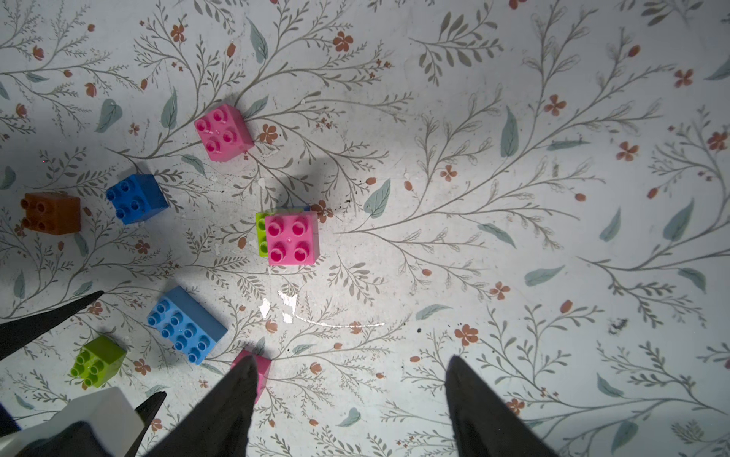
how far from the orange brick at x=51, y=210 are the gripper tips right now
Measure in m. The orange brick at x=51, y=210 is 0.311 m away.
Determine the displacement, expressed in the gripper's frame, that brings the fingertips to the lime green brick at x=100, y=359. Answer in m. It's 0.252 m to the left, 0.136 m down and 0.104 m forward.
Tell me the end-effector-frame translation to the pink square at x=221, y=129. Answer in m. In the end effector's frame, the offset from the fingertips to the pink square at x=221, y=129 is 0.107 m to the left, 0.060 m up and 0.149 m forward.
